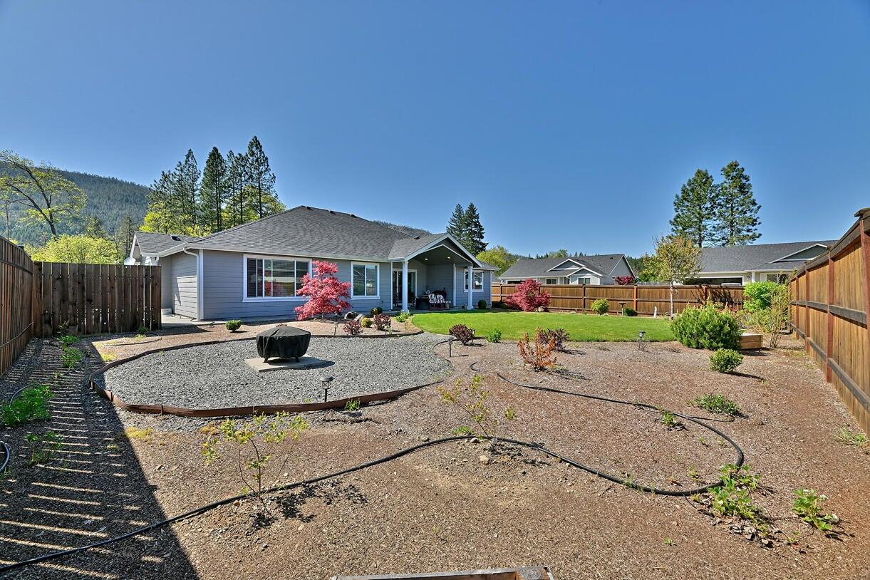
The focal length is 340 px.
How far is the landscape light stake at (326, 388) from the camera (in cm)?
350.0
